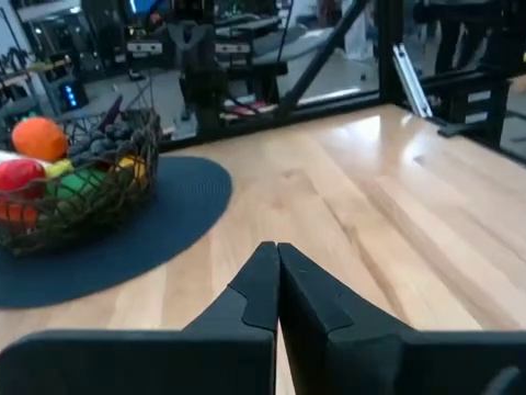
<question>Side offset from my fingertips to the basket at (53,203)?</question>
<answer>Left: 0.20 m.</answer>
<question>How far in the gripper's pointing direction does the basket at (53,203) lie beyond the fingertips?</question>
<answer>0.24 m.</answer>
